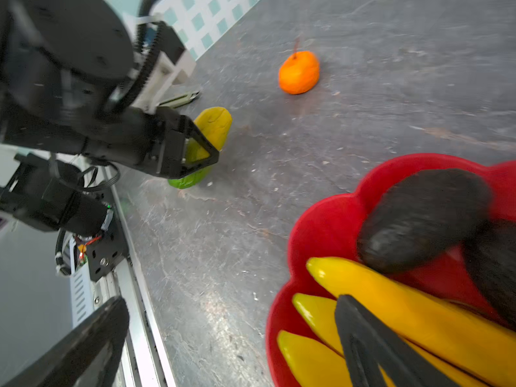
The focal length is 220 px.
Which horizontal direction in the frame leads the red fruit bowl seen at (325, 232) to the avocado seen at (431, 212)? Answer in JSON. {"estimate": "right"}
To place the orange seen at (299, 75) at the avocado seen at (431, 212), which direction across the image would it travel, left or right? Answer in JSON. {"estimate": "right"}
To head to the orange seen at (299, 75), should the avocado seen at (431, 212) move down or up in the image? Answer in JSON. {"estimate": "up"}
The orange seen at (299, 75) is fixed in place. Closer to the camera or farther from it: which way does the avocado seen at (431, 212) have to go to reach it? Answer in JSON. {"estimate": "farther"}
